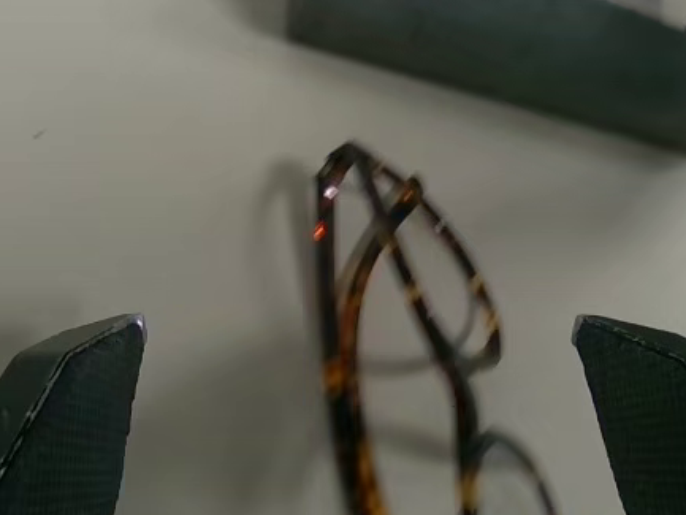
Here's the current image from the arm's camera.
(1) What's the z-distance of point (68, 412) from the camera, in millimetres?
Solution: Its depth is about 70 mm.
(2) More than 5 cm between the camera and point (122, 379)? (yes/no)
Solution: yes
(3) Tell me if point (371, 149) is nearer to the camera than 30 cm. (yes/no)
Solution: yes
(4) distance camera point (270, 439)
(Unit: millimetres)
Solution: Around 122 mm.
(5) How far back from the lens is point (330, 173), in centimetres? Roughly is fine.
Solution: The camera is 15 cm from point (330, 173).
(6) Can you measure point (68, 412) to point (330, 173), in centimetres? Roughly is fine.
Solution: approx 10 cm
